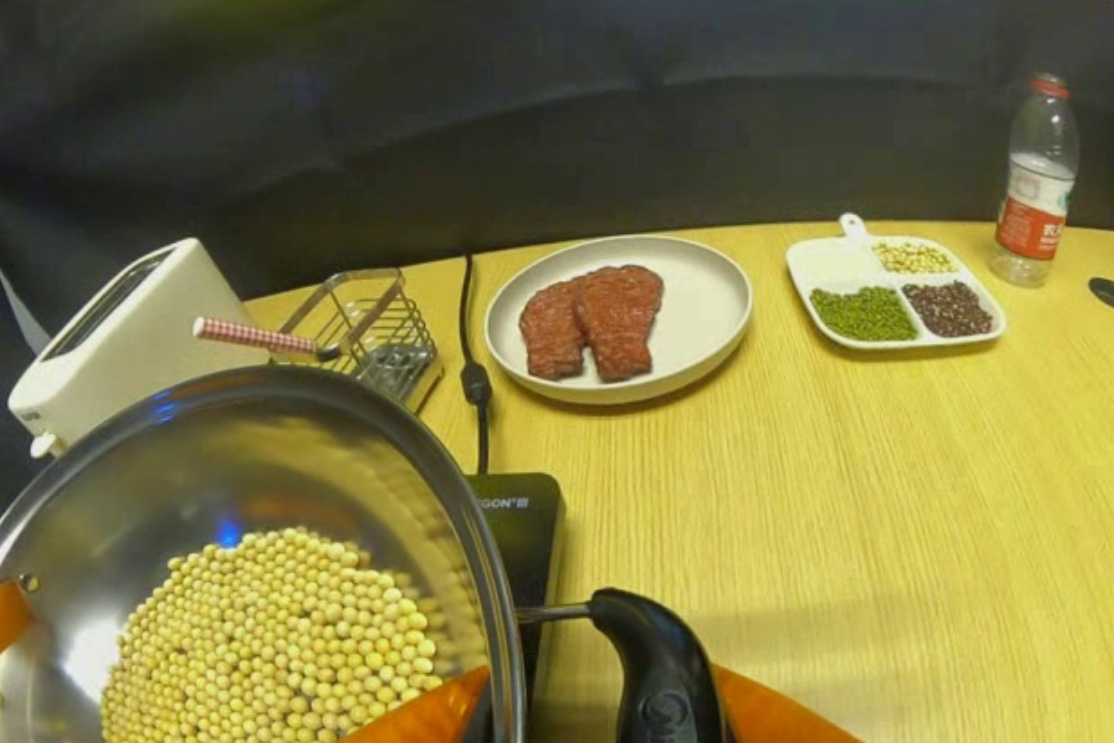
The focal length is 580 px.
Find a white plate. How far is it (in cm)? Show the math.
Position in the image: (709, 293)
Opposite edges: (485, 320), (748, 320)
Size in the image = 748 − 485 = 263 px
Physical size ≈ 20.7 cm
Distance = focal length × physical size / size in the image = 580 × 20.7 / 263 = 45.7 cm
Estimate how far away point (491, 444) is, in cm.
39.6
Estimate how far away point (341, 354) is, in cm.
35.2
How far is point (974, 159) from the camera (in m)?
0.423
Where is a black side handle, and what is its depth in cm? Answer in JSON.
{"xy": [669, 707], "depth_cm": 10.5}
